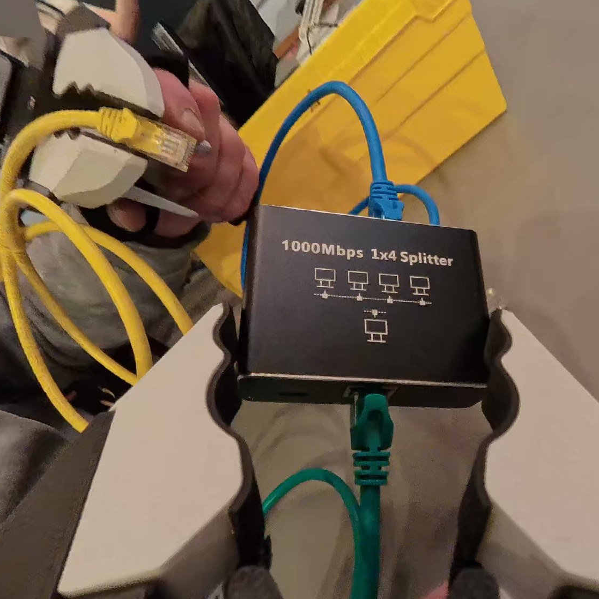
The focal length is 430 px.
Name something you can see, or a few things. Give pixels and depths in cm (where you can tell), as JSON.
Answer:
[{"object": "black switch", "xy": [363, 297], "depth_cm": 13.7}, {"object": "yellow bin", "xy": [393, 75], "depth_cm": 32.6}, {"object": "green cord", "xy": [370, 439]}, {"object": "yellow plug", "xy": [151, 139], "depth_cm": 16.5}, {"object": "blue cord", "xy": [384, 196]}]

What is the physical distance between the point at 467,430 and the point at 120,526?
0.17 meters

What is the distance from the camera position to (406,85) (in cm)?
33.1

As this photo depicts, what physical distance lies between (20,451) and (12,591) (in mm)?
349

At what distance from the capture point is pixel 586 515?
5.9 centimetres

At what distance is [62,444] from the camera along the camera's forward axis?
1.341 ft

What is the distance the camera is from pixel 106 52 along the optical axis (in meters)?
0.18

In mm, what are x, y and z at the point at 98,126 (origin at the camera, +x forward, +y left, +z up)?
(178, 70, 60)

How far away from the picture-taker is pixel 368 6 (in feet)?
1.57

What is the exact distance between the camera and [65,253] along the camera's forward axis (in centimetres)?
37.8

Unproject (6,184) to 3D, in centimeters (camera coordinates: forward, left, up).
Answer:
(22.9, 13.0, 5.0)

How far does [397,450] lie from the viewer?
0.22 meters

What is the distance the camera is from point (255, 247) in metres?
0.14
